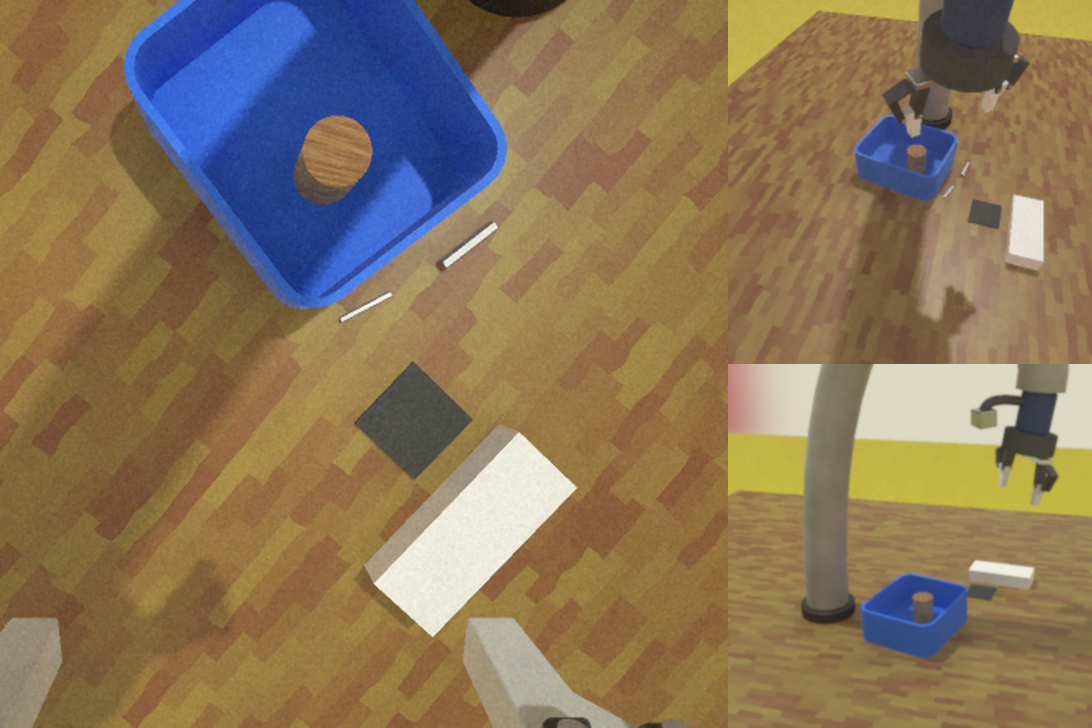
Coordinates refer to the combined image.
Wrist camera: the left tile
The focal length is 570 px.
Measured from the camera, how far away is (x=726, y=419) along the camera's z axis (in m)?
0.372

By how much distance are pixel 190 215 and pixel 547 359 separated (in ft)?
0.698

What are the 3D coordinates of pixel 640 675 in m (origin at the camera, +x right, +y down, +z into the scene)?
(0.158, 0.183, 0.374)

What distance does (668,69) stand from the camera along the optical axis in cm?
34.6

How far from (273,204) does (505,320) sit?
0.470ft

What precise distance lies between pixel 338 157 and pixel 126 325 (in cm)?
13.9

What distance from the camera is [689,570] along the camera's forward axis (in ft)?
1.231

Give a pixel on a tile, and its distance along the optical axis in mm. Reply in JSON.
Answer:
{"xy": [413, 420], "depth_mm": 328}

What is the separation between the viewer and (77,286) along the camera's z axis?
0.283 m

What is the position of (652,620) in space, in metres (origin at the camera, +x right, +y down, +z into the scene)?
(0.163, 0.150, 0.373)

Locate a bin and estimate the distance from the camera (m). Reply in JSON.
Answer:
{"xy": [266, 107], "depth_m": 0.296}

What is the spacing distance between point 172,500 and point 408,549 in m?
0.130

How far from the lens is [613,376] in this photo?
0.354m

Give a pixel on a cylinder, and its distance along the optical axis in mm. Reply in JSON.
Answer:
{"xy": [332, 159], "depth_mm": 263}

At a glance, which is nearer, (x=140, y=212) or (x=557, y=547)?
(x=140, y=212)

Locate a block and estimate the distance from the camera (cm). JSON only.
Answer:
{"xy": [467, 528], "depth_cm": 31.8}

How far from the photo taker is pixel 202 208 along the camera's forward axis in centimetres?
29.5

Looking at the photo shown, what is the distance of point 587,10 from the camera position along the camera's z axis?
33.3 cm

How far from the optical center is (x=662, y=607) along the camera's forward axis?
0.373m
